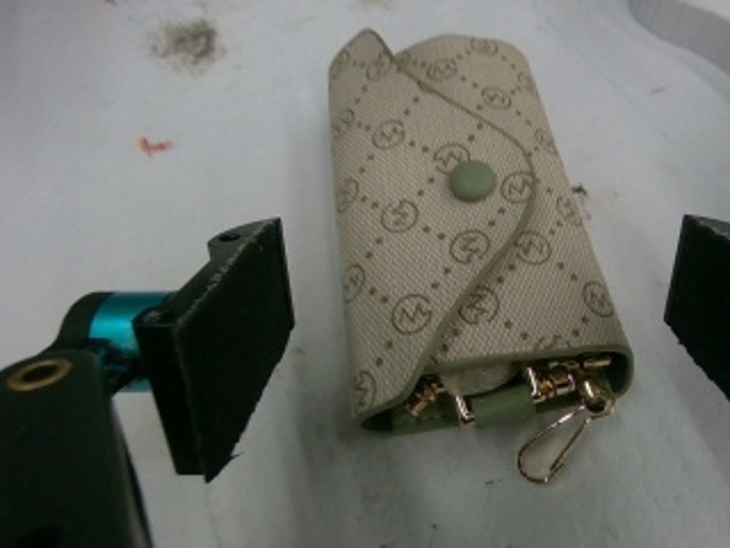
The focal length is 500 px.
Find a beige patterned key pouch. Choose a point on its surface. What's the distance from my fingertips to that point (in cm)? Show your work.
Where the fingertips would meet: pixel (478, 302), depth ~ 11.2 cm
Beige patterned key pouch: pixel (489, 343), depth ~ 9.6 cm
Ahead = object depth - fingertip depth = 9.6 - 11.2 = -1.6 cm
Right of the fingertips ~ 0.1 cm
Down from the fingertips ~ 0.7 cm
Total distance = sqrt(ahead**2 + right**2 + down**2) = sqrt((-1.6)**2 + 0.1**2 + 0.7**2) = 1.7 cm
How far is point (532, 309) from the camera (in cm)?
9.9
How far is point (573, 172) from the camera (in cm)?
15.4
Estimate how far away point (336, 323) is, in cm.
12.8
